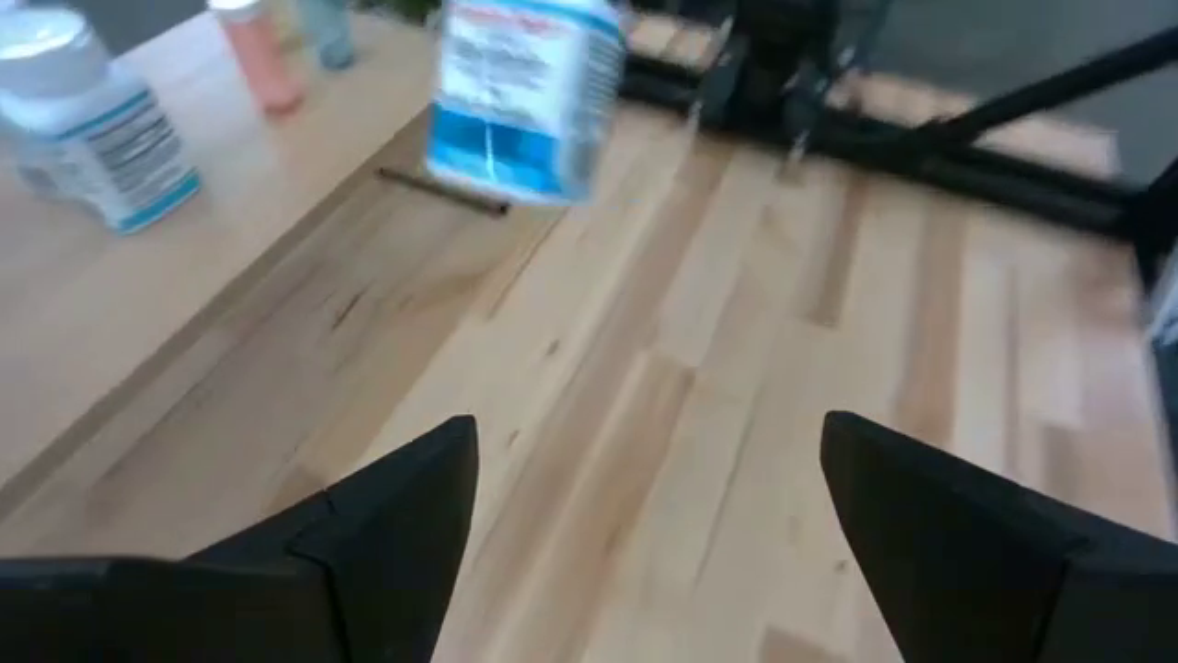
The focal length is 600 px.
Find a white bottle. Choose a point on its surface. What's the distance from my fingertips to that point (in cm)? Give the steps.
Where the fingertips would meet: at (649, 441), depth ≈ 11.0 cm
White bottle: at (80, 109), depth ≈ 23.7 cm
Ahead = object depth - fingertip depth = 23.7 - 11.0 = 12.7 cm
Right of the fingertips ≈ -21.7 cm
Down from the fingertips ≈ -11.1 cm
Straight-line distance = sqrt(ahead^2 + right^2 + down^2) = sqrt(12.7^2 + (-21.7)^2 + (-11.1)^2) = 27.5 cm
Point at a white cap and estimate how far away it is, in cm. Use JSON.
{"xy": [56, 58], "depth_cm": 22.5}
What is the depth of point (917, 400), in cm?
42.9
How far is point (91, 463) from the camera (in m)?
0.366
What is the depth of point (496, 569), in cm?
34.2
